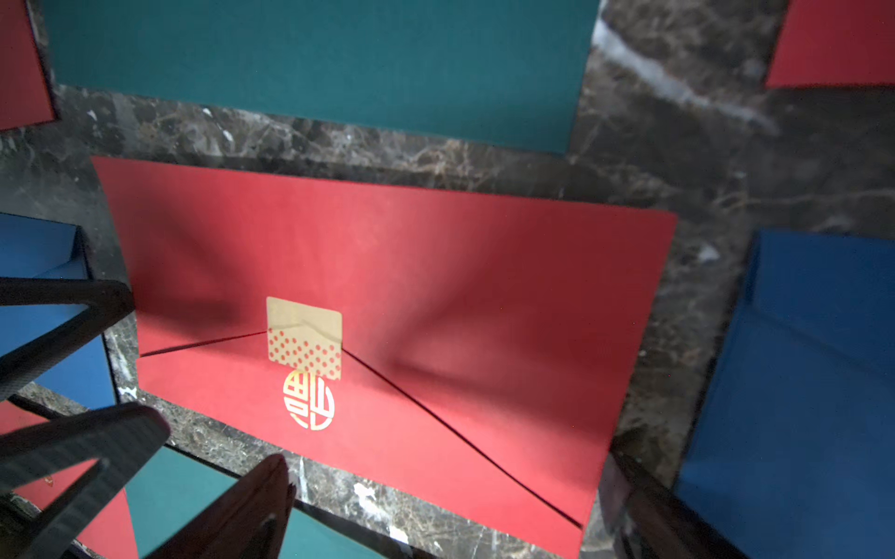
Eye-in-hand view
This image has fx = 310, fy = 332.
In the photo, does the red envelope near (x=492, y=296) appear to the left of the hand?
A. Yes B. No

B

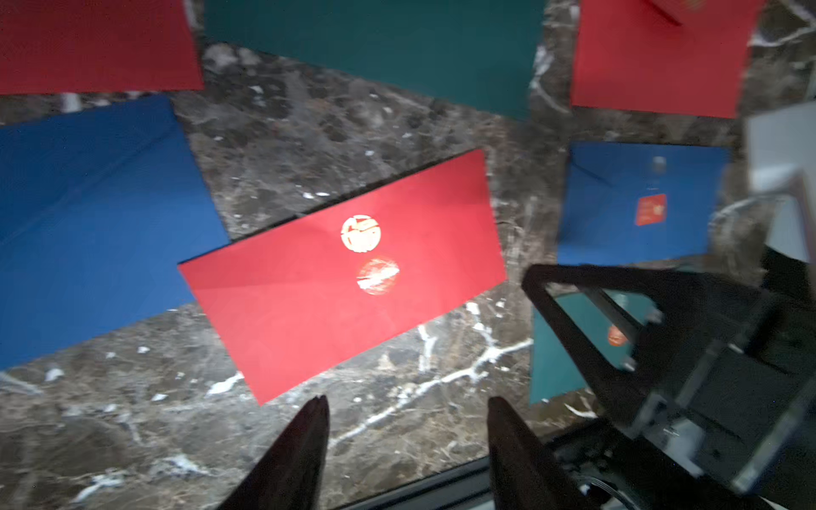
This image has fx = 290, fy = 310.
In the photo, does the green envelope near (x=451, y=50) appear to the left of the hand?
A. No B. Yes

A

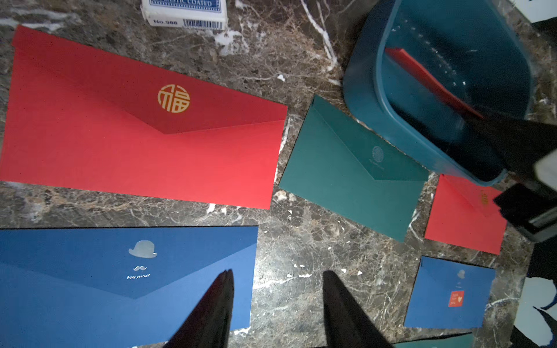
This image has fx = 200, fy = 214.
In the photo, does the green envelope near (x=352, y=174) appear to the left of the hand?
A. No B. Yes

A

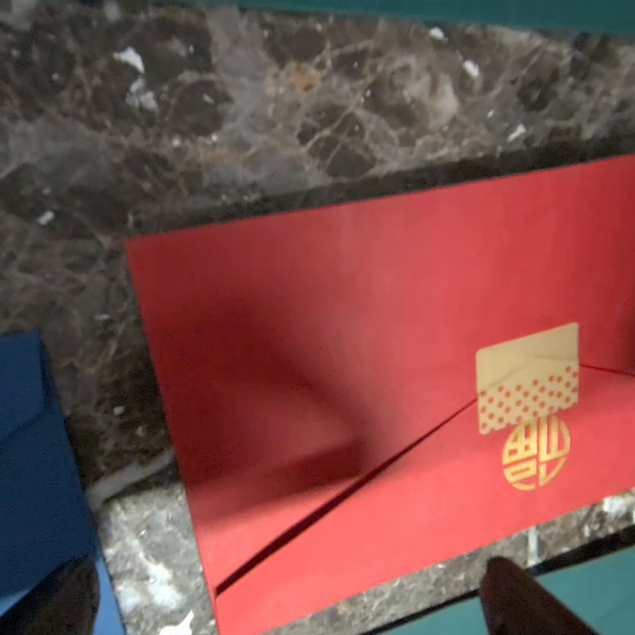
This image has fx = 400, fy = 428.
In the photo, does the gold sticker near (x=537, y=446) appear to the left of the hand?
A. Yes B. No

B

